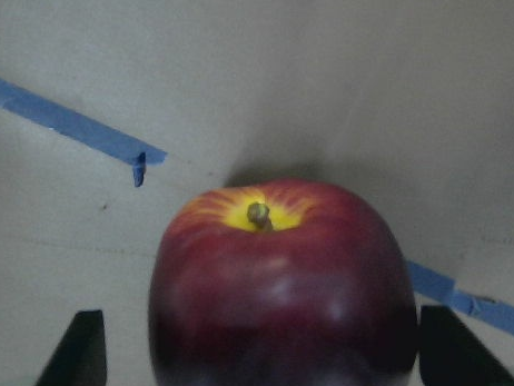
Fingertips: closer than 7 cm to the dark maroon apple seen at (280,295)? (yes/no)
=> yes
